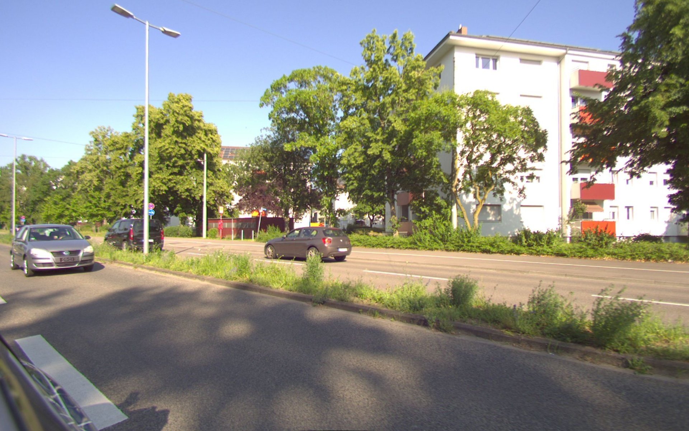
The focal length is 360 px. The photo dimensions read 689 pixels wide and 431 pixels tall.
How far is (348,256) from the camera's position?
13.1 metres

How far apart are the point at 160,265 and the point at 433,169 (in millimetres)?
14169

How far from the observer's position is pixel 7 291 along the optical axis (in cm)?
812

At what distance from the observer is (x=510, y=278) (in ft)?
32.9

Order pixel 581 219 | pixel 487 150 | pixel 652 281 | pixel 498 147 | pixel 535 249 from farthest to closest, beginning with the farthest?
pixel 581 219, pixel 487 150, pixel 498 147, pixel 535 249, pixel 652 281

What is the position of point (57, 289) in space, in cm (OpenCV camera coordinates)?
(-657, 171, 836)

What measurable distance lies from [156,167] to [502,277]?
4079 centimetres

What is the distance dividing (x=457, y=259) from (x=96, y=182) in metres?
68.2

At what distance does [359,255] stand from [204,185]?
1313 inches

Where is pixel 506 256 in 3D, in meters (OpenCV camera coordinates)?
(7.36, 1.82, 15.79)

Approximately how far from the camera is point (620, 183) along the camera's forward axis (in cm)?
2728

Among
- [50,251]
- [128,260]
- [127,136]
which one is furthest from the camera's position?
[127,136]

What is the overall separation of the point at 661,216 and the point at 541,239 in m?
20.3

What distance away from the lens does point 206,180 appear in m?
43.6

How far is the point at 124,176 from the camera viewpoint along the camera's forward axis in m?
50.4

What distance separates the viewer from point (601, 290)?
8.07 meters

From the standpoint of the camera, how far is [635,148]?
47.9 feet

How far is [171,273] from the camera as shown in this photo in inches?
394

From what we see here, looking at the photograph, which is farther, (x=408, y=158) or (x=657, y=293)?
(x=408, y=158)

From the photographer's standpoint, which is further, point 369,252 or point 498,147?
point 498,147

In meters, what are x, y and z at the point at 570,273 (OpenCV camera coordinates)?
(6.77, 1.68, 10.47)

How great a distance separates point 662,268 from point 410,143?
12.1 m
